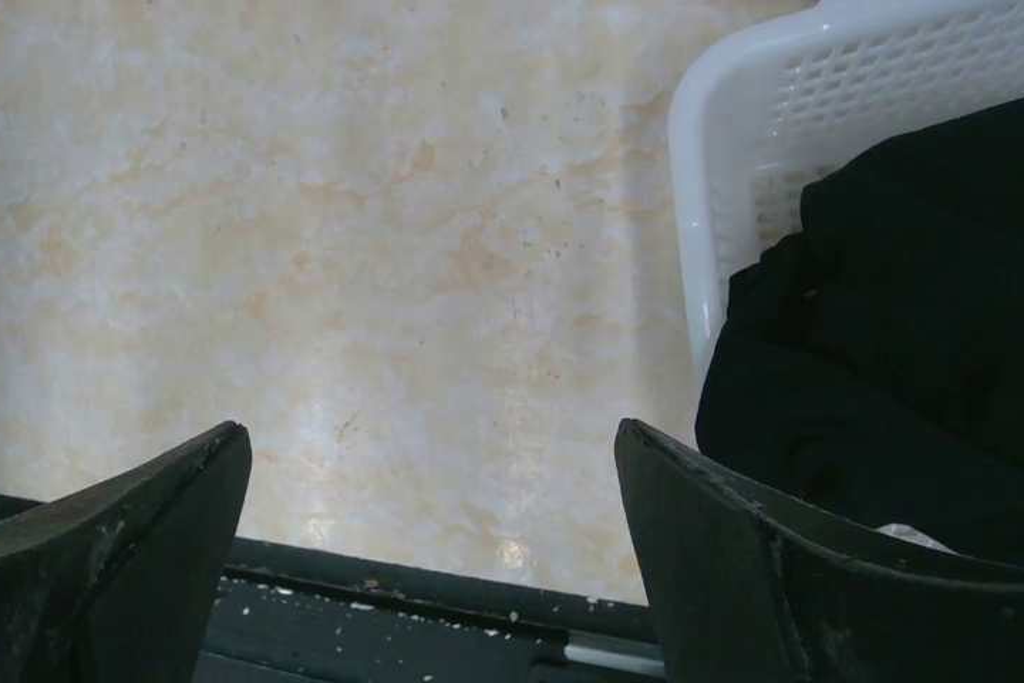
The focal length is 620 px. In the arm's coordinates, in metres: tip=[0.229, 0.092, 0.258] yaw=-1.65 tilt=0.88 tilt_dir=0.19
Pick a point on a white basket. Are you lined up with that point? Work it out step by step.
White basket: pixel (852, 71)
Going straight down, the gripper lands at: (557, 368)
Offset right in the image ≈ 0.136 m
Offset up in the image ≈ 0.137 m
Image right, in the arm's axes = (cos(yaw), sin(yaw)) = (cos(-1.65), sin(-1.65)) = (-0.079, -0.997)
Image up, in the arm's axes = (-sin(yaw), cos(yaw)) = (0.997, -0.079)
Move = offset right × image right + offset up × image up = 0.136 × (-0.079, -0.997) + 0.137 × (0.997, -0.079) = (0.126, -0.146) m
New position = tip + move = (0.229, 0.092) + (0.126, -0.146) = (0.355, -0.054) m
Length of the move = √(0.126² + (-0.146)²) = 0.193 m
Lined up (within 0.02 m)? 0.193 ≥ 0.02, so no
